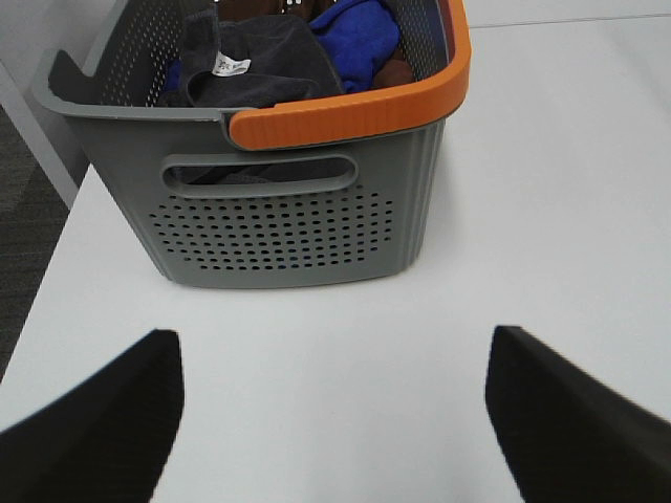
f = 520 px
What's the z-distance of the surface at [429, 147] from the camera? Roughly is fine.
About 33 centimetres
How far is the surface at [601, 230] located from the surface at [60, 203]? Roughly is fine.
About 128 centimetres
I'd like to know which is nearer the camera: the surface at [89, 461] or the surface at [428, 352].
The surface at [89, 461]
